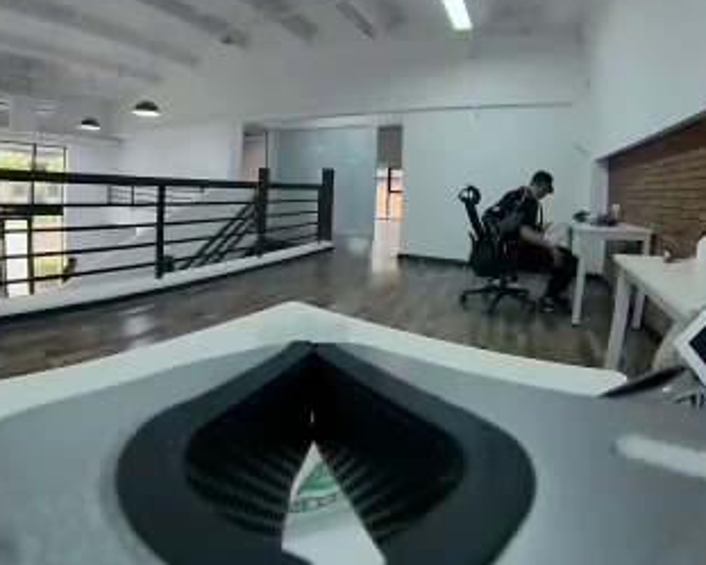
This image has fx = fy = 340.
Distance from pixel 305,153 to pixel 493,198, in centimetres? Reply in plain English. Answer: I'd say 298 cm.
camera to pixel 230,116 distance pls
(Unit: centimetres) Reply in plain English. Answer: I'd estimate 507 cm.
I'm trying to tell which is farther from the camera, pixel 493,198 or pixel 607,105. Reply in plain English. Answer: Pixel 493,198 lies farther out.
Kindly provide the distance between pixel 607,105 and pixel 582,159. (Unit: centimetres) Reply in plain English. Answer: Around 93 cm.
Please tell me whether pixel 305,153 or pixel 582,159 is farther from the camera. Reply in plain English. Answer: That would be pixel 305,153.
